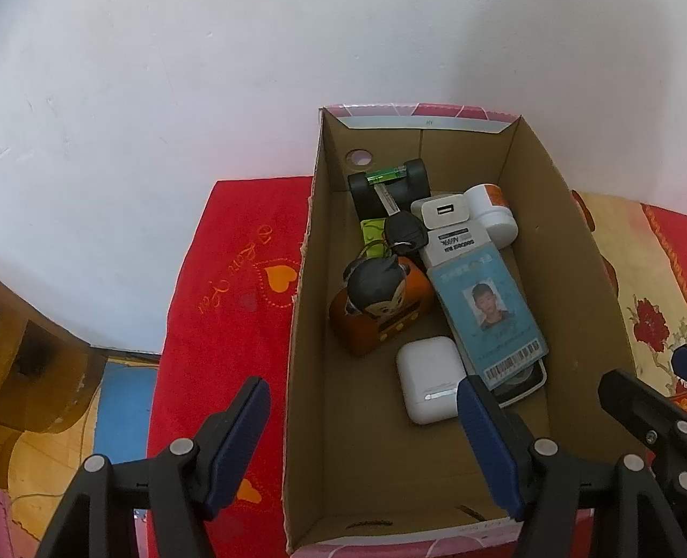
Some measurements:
Does the green vial at 387,176 sit beyond the 10 cm mark from the camera? Answer in JSON.
Answer:
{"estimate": true}
Guess how far the white wall at 194,68 is from the lens. Give it in cm. Round it. Answer in JSON.
Answer:
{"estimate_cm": 24}
Can you tell how far the spot at pixel 269,307 is from the camera? Give it in cm. Round it. Answer in JSON.
Answer:
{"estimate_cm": 25}
Distance of the spot at pixel 409,237 from camera < 9 cm? Answer in JSON.
Answer:
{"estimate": false}
How long would a straight line from the green vial at 387,176 to the white wall at 194,68 be? Give it in cm. Round it. Answer in JSON.
Answer:
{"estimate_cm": 21}
depth of the spot at pixel 594,359
Give it in cm. Round it. Answer in JSON.
Answer:
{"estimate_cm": 14}
